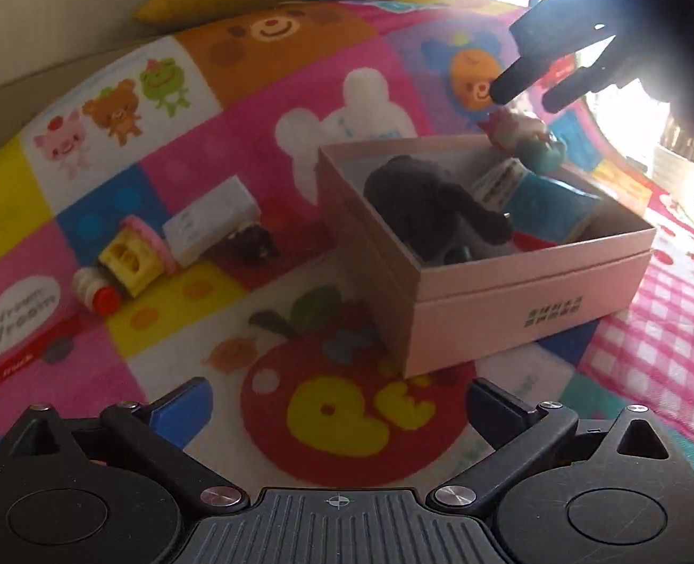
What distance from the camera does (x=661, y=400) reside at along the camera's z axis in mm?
184

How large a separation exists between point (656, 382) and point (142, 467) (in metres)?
0.277

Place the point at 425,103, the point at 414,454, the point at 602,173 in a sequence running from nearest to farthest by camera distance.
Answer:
the point at 414,454 < the point at 425,103 < the point at 602,173

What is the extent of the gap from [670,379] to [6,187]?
570 millimetres

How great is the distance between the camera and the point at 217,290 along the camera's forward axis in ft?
0.905

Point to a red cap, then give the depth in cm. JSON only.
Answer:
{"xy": [105, 299], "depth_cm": 24.3}

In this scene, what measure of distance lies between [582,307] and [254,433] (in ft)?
0.696

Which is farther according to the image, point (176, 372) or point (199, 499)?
point (176, 372)

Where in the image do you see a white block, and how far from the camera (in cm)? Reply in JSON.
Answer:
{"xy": [208, 220], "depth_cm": 29.8}

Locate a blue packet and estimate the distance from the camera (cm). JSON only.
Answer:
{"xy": [544, 198], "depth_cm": 27.4}

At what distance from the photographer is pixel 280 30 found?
1.187 feet

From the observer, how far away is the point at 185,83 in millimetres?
337

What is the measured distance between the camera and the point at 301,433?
0.184 m

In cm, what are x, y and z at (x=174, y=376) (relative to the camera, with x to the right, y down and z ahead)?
(-10.0, 5.5, 21.1)

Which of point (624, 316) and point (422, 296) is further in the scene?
point (624, 316)

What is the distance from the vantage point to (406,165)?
27.5 cm

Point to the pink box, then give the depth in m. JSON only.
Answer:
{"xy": [523, 295], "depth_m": 0.193}

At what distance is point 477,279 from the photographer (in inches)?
7.06

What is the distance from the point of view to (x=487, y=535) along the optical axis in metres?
0.050

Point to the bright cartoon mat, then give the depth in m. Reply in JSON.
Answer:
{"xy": [241, 146], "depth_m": 0.360}

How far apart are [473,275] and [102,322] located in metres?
0.246

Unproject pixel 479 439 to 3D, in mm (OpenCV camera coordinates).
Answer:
(66, 78, 180)
